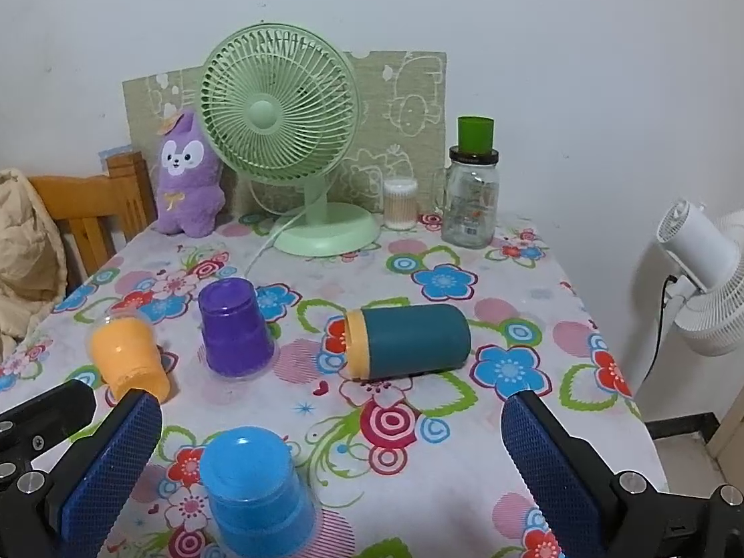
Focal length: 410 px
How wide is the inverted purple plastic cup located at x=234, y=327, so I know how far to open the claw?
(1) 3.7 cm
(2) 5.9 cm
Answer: 2
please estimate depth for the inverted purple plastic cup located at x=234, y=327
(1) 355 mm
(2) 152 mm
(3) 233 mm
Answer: 1
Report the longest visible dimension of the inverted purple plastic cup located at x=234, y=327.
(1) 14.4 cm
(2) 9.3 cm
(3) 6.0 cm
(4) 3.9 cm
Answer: 2
